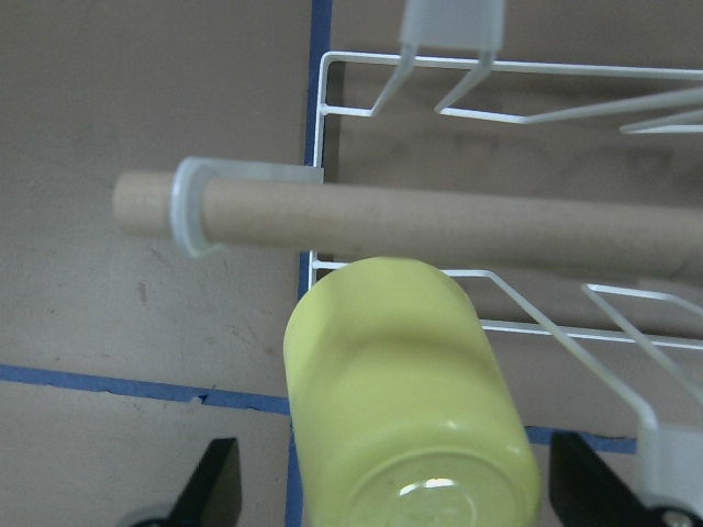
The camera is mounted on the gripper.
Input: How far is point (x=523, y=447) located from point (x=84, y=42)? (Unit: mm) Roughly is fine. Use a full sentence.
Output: Point (x=84, y=42) lies at a distance from point (x=523, y=447) of about 289 millimetres.
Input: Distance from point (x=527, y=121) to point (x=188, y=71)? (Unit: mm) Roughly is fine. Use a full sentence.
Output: The real-world distance between point (x=188, y=71) and point (x=527, y=121) is approximately 178 millimetres.
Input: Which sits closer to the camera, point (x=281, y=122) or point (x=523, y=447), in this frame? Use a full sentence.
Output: From the camera's viewpoint, the closer of point (x=281, y=122) and point (x=523, y=447) is point (x=523, y=447).
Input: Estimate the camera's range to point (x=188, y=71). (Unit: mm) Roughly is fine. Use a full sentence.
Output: Along the camera's viewing axis, point (x=188, y=71) is 269 millimetres out.
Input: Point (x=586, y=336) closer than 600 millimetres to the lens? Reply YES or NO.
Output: YES
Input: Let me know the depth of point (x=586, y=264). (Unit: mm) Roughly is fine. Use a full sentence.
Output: Looking through the camera, point (x=586, y=264) is about 94 millimetres away.
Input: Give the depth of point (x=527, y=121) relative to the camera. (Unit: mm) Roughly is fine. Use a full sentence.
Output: In this image, the depth of point (x=527, y=121) is roughly 257 millimetres.
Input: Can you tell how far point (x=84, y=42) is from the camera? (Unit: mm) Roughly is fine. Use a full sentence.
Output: Point (x=84, y=42) has a depth from the camera of 272 millimetres.
